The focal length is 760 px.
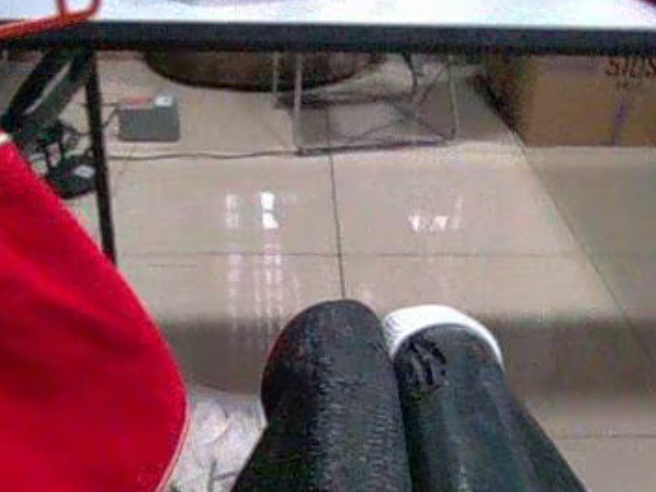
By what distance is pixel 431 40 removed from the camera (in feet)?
2.037

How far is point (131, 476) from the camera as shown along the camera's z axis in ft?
1.032

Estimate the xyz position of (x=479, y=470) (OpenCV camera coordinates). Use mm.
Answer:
(13, 19, 64)

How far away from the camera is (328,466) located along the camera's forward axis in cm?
6.2

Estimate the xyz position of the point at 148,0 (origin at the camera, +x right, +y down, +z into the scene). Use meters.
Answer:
(-0.155, -0.210, 0.666)

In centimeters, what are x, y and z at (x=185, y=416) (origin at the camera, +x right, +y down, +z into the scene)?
(-6.2, 7.5, 32.8)

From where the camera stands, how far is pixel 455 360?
0.079 m

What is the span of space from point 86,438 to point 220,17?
1.349 ft

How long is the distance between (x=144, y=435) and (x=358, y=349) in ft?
0.846

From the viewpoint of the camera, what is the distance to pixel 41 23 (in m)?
0.511

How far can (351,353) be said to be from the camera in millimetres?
78

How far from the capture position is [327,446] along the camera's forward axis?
0.064m

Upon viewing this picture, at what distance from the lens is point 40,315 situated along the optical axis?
0.924 feet

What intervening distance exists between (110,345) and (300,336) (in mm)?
234

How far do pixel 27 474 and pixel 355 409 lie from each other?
26.5cm

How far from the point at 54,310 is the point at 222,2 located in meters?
0.447

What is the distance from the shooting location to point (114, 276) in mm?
302
